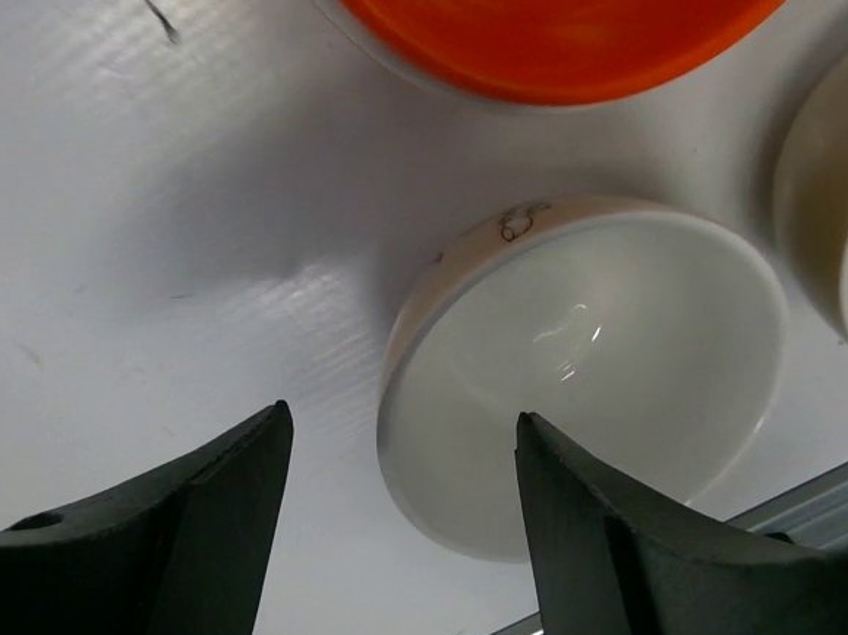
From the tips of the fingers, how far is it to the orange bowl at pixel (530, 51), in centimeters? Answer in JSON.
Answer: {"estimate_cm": 9.0}
